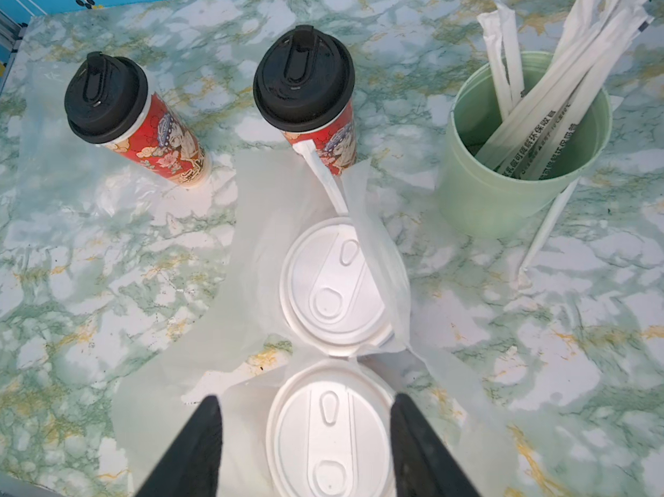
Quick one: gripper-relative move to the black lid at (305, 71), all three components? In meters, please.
right by 0.006, up by 0.052 and forward by 0.249
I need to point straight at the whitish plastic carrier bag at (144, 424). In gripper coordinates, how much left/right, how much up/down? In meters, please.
left by 0.178 and down by 0.306
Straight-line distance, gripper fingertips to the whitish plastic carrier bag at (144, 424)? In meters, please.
0.410
